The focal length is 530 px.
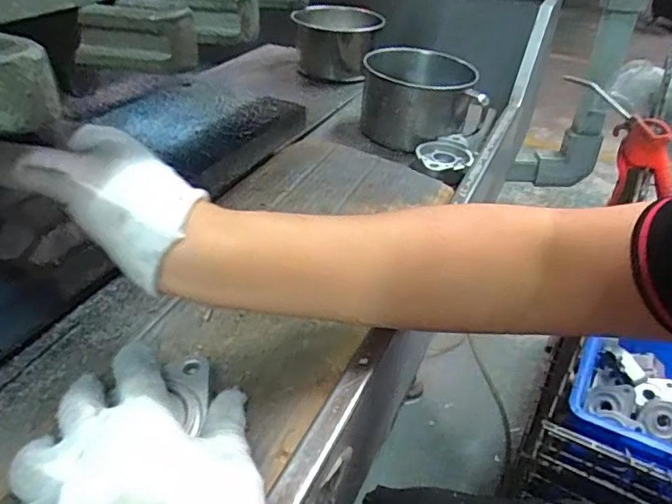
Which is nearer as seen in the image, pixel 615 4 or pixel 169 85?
pixel 169 85

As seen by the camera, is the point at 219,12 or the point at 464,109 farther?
the point at 464,109

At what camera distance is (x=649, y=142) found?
2.116 feet

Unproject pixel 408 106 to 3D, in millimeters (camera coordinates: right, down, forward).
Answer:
(85, -170, 619)

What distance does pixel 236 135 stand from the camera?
561 mm

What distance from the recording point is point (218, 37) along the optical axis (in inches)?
11.84

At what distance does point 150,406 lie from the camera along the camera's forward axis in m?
0.265

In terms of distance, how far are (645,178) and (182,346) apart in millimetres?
602

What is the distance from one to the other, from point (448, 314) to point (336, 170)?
0.846 ft

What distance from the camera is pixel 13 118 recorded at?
19.8 centimetres

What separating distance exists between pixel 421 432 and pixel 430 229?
1119mm

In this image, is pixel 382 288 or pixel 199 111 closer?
pixel 382 288

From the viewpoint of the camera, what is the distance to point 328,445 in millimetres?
290

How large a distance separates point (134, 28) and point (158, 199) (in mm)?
79

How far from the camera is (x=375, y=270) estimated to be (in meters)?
0.308

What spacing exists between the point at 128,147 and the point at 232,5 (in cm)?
9.5

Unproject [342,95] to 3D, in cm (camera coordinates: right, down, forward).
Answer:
(1.1, -23.3, 79.2)

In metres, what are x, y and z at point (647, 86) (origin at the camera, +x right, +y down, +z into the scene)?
(0.619, -0.328, 1.034)

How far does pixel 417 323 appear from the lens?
335mm

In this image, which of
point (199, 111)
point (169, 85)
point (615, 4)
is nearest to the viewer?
point (199, 111)

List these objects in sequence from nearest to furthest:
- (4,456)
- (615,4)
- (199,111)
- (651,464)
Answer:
(4,456)
(199,111)
(651,464)
(615,4)

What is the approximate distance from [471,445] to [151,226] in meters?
1.220

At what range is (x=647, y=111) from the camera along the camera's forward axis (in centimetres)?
103.1
